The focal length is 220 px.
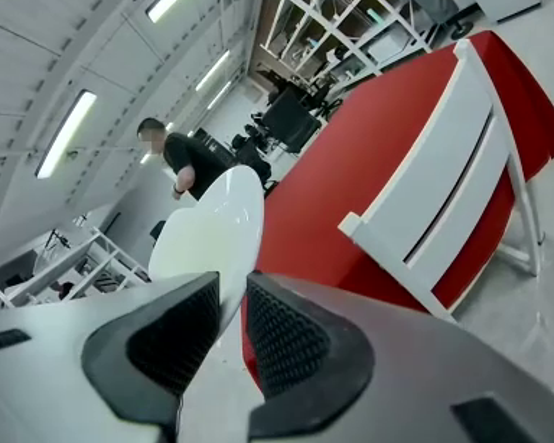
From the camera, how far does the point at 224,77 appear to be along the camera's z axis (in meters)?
3.428

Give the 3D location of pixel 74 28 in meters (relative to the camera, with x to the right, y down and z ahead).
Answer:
(-1.573, -1.478, 0.793)

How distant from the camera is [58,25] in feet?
2.148

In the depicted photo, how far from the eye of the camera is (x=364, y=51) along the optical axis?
7.309 feet

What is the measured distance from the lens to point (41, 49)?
26.86 inches

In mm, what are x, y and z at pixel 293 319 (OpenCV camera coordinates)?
(7, 37, 82)

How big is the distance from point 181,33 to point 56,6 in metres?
1.870

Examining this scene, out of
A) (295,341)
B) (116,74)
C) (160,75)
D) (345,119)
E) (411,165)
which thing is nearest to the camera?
(295,341)

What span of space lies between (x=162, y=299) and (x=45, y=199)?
12.060 ft

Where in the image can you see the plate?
(205, 225)

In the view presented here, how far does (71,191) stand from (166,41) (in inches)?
110.28

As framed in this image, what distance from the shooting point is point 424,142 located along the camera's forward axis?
25.1 centimetres

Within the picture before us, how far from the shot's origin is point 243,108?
3690 mm

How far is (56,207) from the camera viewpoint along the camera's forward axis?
2416 mm

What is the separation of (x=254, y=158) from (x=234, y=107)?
1.599m

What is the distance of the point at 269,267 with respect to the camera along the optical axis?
1.615ft

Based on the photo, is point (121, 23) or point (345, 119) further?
point (121, 23)

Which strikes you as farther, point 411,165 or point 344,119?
point 344,119
